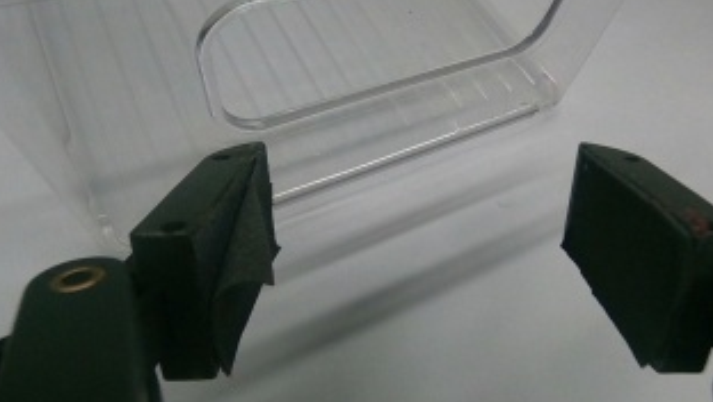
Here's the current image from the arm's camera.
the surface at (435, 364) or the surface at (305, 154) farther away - The surface at (305, 154)
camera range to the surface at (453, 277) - 140 millimeters
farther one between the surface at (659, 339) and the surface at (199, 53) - The surface at (199, 53)
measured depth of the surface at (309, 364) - 126 millimeters
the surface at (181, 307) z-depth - 76 millimeters
